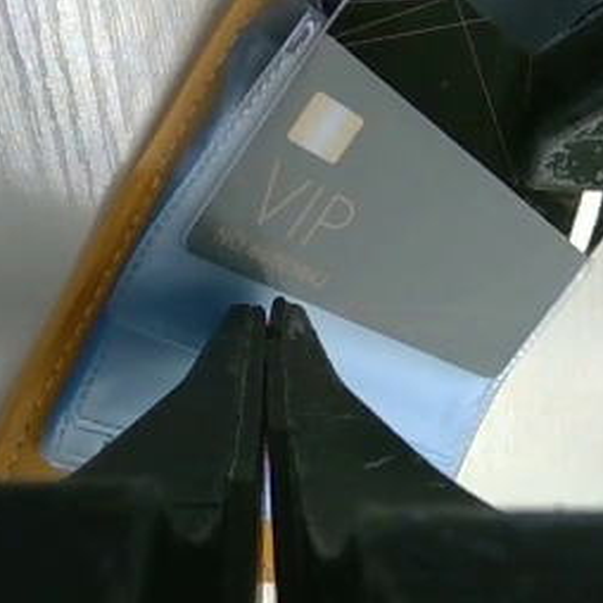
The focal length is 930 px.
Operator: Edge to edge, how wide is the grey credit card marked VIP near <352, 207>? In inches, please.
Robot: 1.4in.
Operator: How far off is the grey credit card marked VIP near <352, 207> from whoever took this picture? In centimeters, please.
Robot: 15.2cm.
